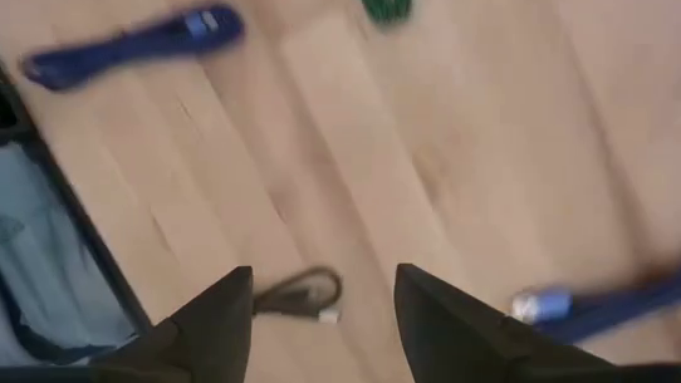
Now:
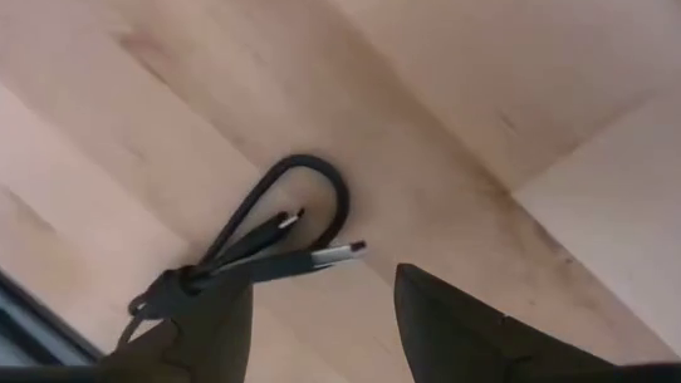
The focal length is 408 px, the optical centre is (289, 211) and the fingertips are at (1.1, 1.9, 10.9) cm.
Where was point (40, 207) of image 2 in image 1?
[173, 239]
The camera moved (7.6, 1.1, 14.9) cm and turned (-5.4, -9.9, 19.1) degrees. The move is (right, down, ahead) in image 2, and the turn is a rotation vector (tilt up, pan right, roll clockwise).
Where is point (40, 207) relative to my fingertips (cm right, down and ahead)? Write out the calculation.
In image 1: (173, 239)
Lens distortion: small
Without the rotation = (173, 239) rotated by (5.4, 9.9, -19.1) degrees = (254, 225)
Shift in x = 254 - 40 = 214 px
Pixels from centre = 254 - 289 = -35 px
Depth = (focal length * move right - pixels from centre * move ahead) / shift = (408 * 7.6 - (-35) * 14.9) / 214 = (3100.8 - (-521.5)) / 214 = 3622.3 / 214 = 16.9 cm
Right of the camera = (x - centre x) * depth / focal length = (40 - 289) * 16.9 / 408 = -10.3 cm
Down from the camera = (y - centre y) * depth / focal length = (207 - 211) * 16.9 / 408 = -0.2 cm
Offset = (right, down, depth) - fingertips = (-10.3, -0.2, 16.9) - (1.1, 1.9, 10.9) = (-11.4, -2.1, 6.0) cm
Between the fingers? no
